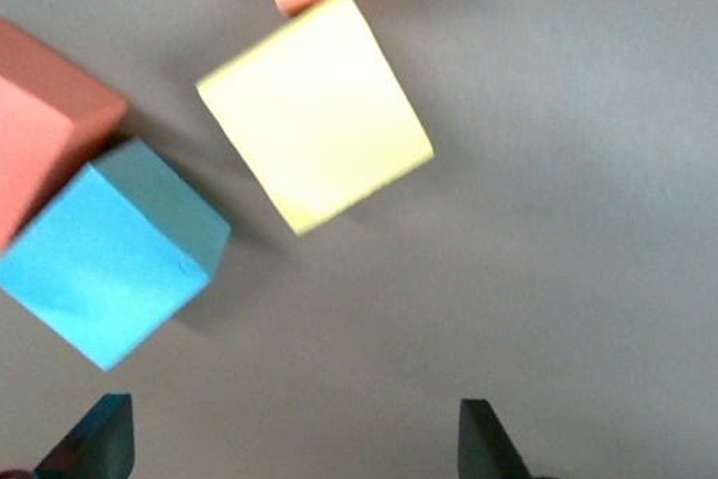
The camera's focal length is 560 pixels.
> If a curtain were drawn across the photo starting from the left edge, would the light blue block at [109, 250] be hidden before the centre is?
Yes
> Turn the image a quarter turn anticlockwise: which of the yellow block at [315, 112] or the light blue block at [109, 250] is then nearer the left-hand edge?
The yellow block
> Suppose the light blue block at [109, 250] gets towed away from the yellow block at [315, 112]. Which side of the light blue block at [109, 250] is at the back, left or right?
Right
